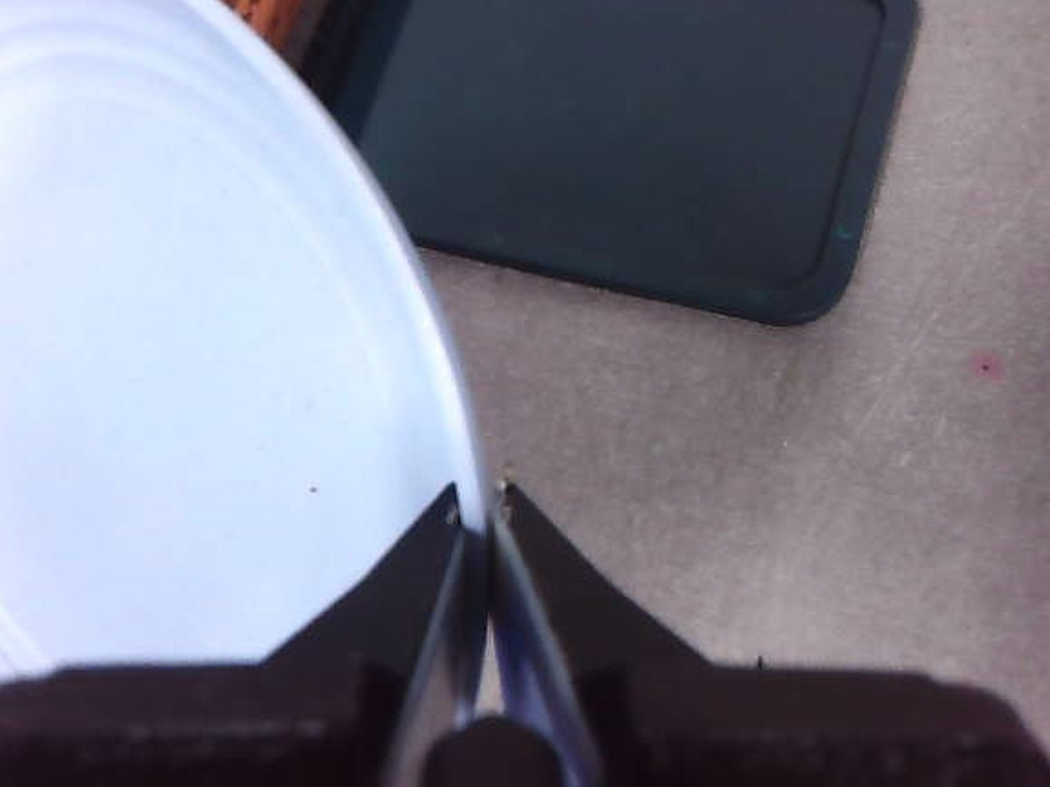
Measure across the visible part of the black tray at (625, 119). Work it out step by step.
Actual size ≈ 26.8 cm
Edges: (317, 37), (880, 157)
Size in pixels = √((880 − 317)² + (157 − 37)²) = 576 px
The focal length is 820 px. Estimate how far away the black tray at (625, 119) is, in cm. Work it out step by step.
Depth = focal length × actual size ÷ size in pixels = 820 × 26.8 ÷ 576 = 38.2 cm
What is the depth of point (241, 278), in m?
0.155
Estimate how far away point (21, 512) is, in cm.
19.1
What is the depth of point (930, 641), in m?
0.275
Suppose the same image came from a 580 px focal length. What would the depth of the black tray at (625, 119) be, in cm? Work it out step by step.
Depth = focal length × actual size ÷ size in pixels = 580 × 26.8 ÷ 576 = 27.0 cm
